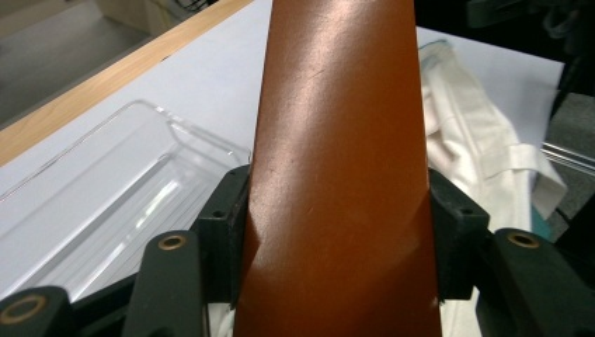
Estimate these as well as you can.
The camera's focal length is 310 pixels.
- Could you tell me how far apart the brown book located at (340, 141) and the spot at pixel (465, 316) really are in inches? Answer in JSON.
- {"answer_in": 7.9}
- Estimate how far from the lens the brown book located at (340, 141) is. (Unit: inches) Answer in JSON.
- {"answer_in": 3.4}
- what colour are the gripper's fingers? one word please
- black
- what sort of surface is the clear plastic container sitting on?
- a white tabletop with a wooden edge
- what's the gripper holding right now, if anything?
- it's holding a smooth, shiny brown object with flat sides between its fingers.
